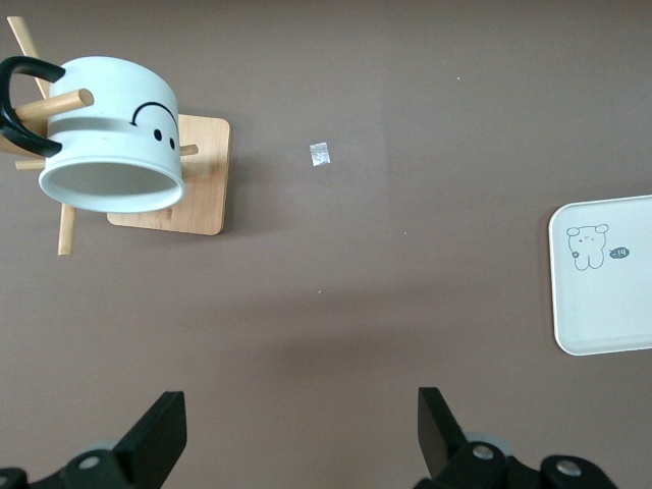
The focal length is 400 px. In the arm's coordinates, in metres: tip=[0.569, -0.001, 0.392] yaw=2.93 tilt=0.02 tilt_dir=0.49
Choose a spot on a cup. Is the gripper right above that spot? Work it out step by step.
Cup: pixel (113, 138)
Going straight down, the gripper lands at: (326, 264)
Offset right in the image ≈ -0.134 m
Offset up in the image ≈ 0.129 m
Image right, in the arm's axes = (cos(yaw), sin(yaw)) = (cos(2.93), sin(2.93)) = (-0.978, 0.210)
Image up, in the arm's axes = (-sin(yaw), cos(yaw)) = (-0.210, -0.978)
Move = offset right × image right + offset up × image up = -0.134 × (-0.978, 0.210) + 0.129 × (-0.210, -0.978) = (0.104, -0.154) m
Target = tip + move = (0.569, -0.001) + (0.104, -0.154) = (0.673, -0.155) m
Length of the move = √(0.104² + (-0.154)²) = 0.186 m
Lined up (within 0.02 m)? 0.186 ≥ 0.02, so no
